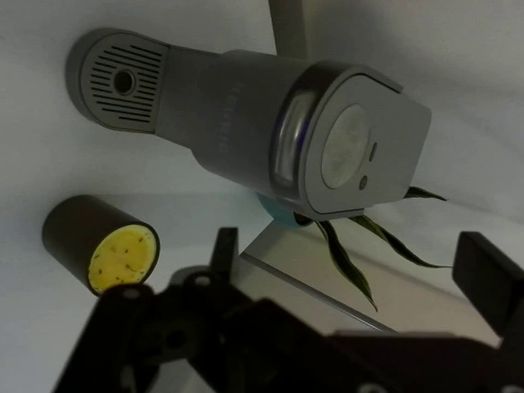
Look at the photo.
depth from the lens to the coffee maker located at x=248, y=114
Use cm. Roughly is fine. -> ~31 cm.
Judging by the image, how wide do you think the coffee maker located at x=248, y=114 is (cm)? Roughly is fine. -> ~11 cm.
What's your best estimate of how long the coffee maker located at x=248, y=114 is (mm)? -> ~379 mm.
